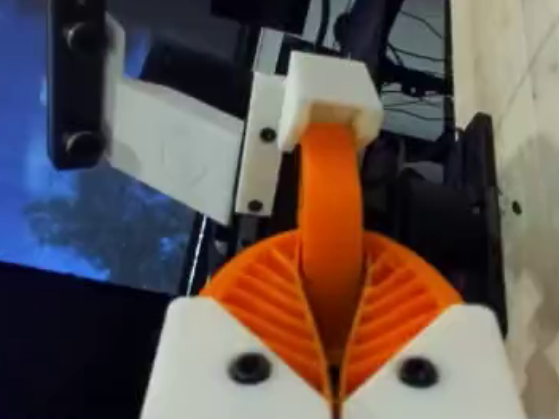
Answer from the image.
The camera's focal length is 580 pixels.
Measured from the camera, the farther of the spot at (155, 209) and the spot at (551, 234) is the spot at (155, 209).
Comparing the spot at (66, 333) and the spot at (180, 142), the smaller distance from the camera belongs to the spot at (180, 142).
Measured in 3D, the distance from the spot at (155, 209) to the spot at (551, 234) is 240.5 centimetres.
